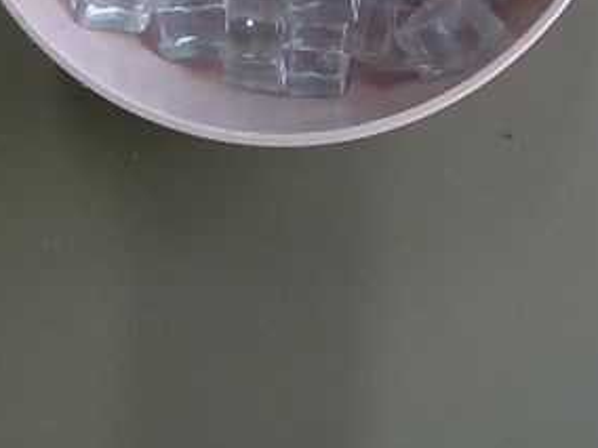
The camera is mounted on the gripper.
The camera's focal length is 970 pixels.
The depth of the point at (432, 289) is 14.3in.
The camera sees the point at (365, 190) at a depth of 14.3in.
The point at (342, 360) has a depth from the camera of 14.6in.
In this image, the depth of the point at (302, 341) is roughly 14.7in.
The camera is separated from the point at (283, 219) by 14.6in.
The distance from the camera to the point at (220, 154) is 14.7in.
